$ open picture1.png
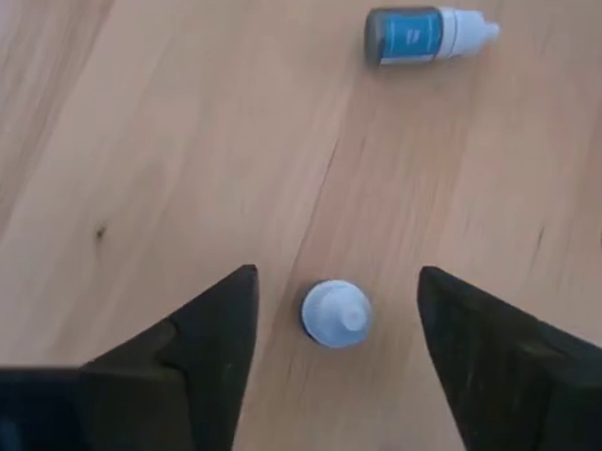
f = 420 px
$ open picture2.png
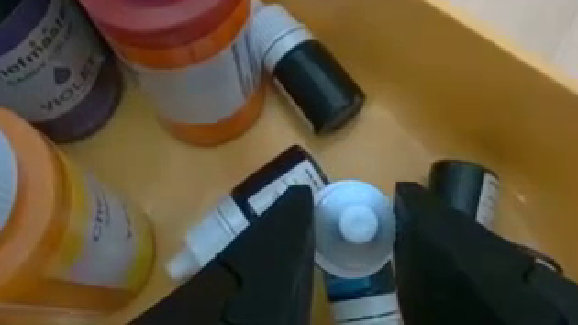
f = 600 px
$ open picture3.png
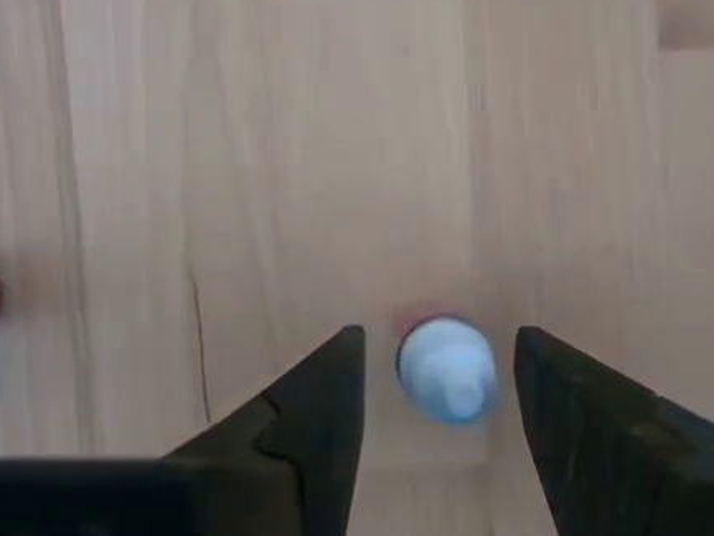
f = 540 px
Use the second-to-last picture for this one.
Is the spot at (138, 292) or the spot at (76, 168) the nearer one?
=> the spot at (76, 168)
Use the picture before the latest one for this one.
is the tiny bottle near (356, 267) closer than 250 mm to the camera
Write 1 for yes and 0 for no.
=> 1
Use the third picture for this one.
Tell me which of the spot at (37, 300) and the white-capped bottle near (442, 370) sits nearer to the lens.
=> the white-capped bottle near (442, 370)
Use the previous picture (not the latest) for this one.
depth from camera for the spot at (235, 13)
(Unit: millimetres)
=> 126 mm
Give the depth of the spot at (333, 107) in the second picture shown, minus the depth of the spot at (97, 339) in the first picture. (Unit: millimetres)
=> 52 mm
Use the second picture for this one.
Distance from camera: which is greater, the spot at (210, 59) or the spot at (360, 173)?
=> the spot at (360, 173)
